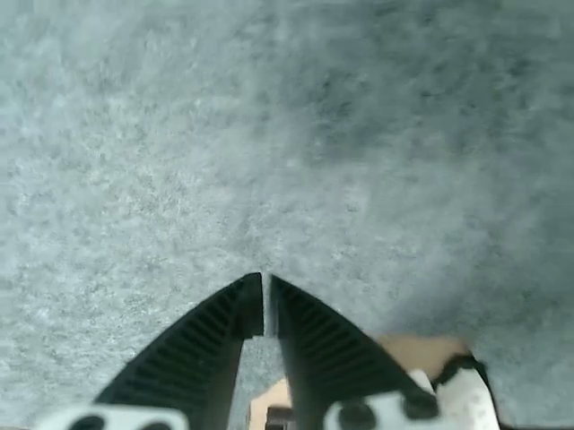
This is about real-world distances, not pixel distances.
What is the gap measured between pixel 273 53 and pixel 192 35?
0.032m

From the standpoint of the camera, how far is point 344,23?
6.13 inches

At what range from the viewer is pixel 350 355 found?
9.3 centimetres

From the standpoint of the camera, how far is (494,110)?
6.67 inches

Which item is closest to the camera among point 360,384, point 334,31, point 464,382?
point 360,384

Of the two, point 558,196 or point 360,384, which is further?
point 558,196

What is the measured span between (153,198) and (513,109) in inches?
6.26

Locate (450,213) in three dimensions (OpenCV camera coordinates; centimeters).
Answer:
(7.6, -0.1, 18.7)

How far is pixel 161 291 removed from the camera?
20.2cm

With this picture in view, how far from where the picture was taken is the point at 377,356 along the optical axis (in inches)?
3.65

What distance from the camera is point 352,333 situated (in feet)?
0.332

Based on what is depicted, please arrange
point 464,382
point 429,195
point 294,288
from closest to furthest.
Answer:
point 294,288
point 429,195
point 464,382

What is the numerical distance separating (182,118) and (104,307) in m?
0.106

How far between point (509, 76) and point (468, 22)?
0.028 meters

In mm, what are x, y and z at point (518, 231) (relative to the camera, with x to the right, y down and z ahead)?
(110, 7, 191)

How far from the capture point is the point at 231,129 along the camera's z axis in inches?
6.72

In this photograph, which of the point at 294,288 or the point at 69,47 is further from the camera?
the point at 69,47

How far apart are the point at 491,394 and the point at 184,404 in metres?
0.203

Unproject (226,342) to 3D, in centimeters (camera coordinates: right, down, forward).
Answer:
(-1.5, 3.2, 10.1)

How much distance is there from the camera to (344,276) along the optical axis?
0.199m

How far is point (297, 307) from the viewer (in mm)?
113

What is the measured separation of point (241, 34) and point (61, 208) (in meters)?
0.111

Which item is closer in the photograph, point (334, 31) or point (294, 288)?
point (294, 288)
